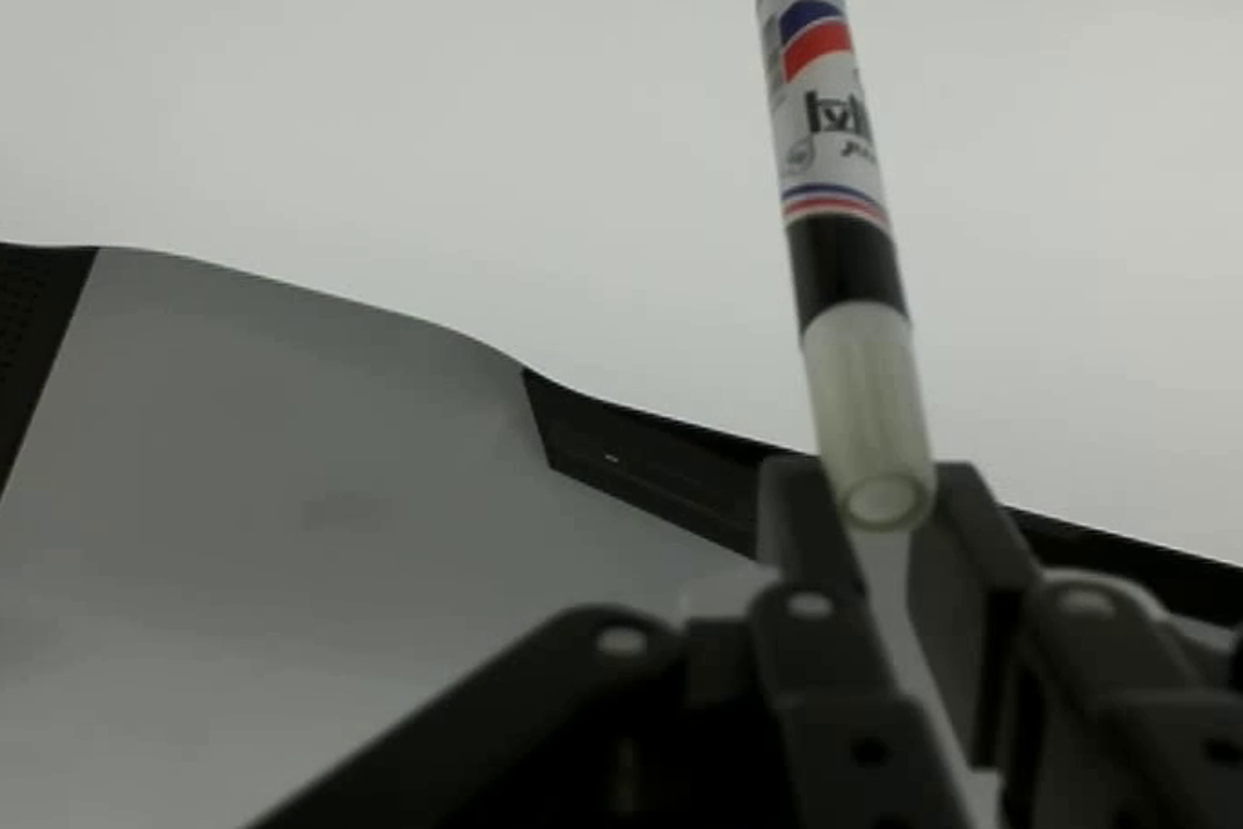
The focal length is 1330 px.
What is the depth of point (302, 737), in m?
0.830
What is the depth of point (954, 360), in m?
0.544
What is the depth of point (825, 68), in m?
0.204
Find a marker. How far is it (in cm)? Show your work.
Location: (829, 177)
Edge pixels: (784, 218), (885, 201)
Size in the image = √((885 - 784)² + (218 - 201)²) = 102 px
Actual size ≈ 1.4 cm
Depth = focal length × actual size / size in the image = 1330 × 1.4 / 102 = 18.3 cm
